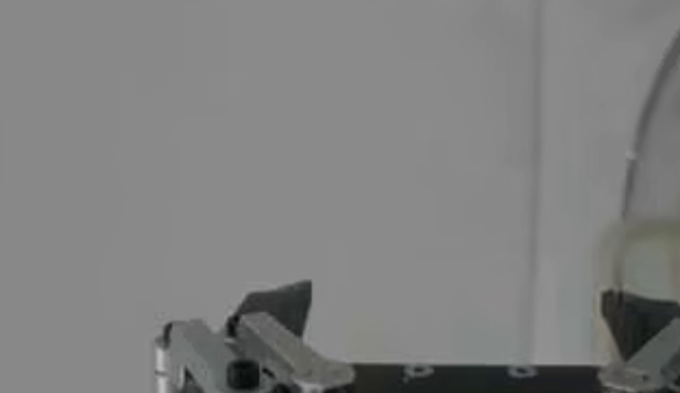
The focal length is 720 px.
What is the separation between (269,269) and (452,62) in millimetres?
233

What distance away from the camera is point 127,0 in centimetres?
60.2

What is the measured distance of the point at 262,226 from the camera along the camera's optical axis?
61.6 centimetres

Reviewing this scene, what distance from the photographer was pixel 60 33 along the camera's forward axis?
605 mm

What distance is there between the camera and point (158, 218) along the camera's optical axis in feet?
2.03

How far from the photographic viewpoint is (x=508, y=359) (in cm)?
61.6

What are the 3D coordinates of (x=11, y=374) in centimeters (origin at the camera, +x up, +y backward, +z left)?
(-14.3, -63.2, 26.5)

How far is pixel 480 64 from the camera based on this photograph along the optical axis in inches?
23.74

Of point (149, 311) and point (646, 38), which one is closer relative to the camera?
point (646, 38)

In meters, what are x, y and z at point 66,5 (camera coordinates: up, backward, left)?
(0.157, -0.603, 0.223)

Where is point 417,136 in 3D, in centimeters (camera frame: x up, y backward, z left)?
(5.1, -60.9, -6.7)

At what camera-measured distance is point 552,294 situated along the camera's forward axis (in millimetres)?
548

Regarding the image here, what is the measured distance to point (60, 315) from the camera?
62.6 cm

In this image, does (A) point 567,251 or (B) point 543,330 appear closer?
(A) point 567,251

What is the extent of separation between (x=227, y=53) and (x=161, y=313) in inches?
8.71

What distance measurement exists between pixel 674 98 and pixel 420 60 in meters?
0.30

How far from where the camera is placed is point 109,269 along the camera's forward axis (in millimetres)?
622

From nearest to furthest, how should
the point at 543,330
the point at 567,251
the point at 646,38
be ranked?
1. the point at 646,38
2. the point at 567,251
3. the point at 543,330

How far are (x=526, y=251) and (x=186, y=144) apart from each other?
301 mm

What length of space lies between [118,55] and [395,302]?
0.31 m

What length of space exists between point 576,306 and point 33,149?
44.5 centimetres

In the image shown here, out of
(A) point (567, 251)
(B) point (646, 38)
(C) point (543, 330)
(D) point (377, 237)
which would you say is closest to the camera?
(B) point (646, 38)

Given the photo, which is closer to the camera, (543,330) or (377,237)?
(543,330)
